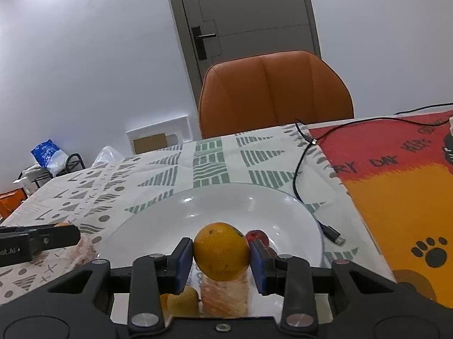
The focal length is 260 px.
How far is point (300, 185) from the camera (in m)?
0.33
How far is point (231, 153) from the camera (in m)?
0.47
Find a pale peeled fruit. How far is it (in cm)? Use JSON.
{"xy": [183, 306], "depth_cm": 18.0}
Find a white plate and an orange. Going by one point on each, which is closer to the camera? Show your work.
White plate: at (248, 207), depth ≈ 27.9 cm
Orange: at (220, 247), depth ≈ 12.4 cm
Compare the depths: 12.4 < 27.9
Closer to the camera: orange
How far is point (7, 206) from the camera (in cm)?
192.2
